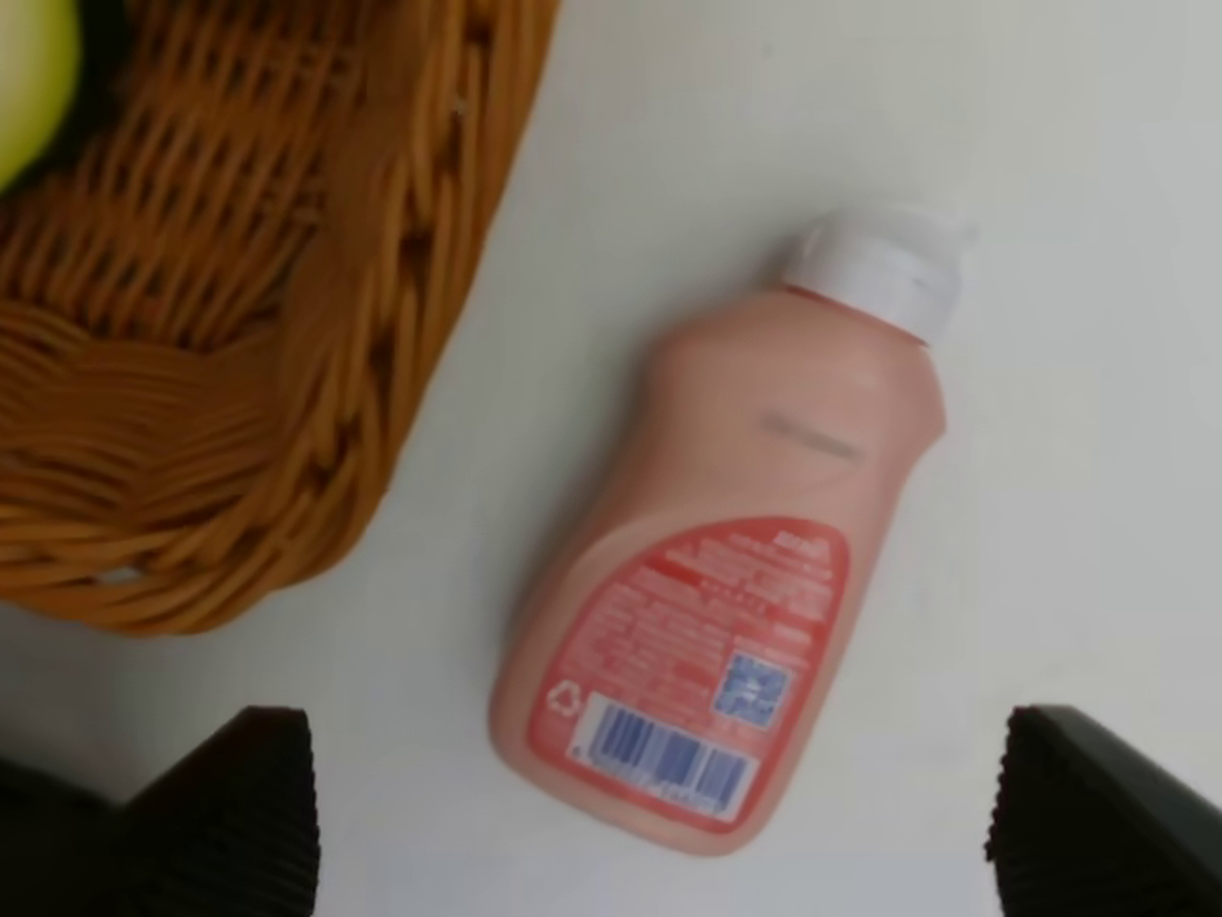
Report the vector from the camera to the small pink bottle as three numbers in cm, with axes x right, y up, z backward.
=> (1.8, -1.7, -18.0)
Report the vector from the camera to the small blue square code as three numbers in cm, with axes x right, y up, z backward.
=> (2.0, -3.4, -18.2)
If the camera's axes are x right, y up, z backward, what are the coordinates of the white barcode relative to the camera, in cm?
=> (0.7, -4.5, -18.3)
